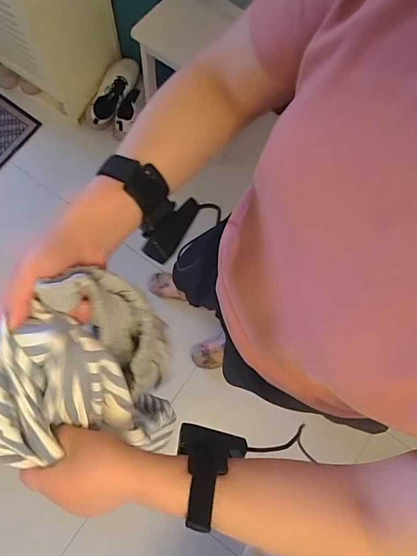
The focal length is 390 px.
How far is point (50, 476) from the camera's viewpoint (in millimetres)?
345

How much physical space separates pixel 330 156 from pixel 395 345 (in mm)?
116

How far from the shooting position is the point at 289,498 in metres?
0.322

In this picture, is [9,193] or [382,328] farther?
[9,193]

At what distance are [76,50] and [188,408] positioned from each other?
4.741 ft

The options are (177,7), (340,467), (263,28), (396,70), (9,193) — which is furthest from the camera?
(9,193)

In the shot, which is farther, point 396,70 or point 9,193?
point 9,193

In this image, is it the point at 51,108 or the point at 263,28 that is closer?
the point at 263,28

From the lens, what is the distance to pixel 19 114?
159.1cm

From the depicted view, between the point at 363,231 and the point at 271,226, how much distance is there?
8.8cm

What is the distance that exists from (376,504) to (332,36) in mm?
328

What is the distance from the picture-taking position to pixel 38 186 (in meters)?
1.579

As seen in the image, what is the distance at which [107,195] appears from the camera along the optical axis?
343 mm

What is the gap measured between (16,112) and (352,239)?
5.781 feet

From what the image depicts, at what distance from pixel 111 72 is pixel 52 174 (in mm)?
460

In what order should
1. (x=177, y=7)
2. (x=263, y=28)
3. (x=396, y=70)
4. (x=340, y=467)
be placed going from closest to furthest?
(x=396, y=70), (x=263, y=28), (x=340, y=467), (x=177, y=7)

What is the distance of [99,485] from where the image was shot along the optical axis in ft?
1.072

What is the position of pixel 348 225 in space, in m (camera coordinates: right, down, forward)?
(0.082, -0.031, 0.240)

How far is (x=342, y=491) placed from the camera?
32.3cm

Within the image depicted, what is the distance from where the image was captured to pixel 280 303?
1.046 feet

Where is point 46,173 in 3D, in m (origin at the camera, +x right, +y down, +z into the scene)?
(-0.671, -0.429, 1.592)

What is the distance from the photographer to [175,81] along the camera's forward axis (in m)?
0.362

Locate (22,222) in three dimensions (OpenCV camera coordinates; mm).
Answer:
(-783, -233, 1611)
